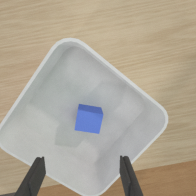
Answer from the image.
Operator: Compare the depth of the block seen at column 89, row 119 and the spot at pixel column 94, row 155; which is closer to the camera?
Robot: the block seen at column 89, row 119
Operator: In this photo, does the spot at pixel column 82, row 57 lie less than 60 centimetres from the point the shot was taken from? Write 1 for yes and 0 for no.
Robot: 1
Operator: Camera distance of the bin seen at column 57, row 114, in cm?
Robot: 29.8 centimetres
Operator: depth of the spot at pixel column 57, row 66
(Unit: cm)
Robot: 27.3 centimetres
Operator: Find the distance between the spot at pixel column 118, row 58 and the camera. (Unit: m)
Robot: 0.282 metres
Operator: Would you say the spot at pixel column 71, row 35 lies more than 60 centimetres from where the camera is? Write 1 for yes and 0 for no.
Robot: 0
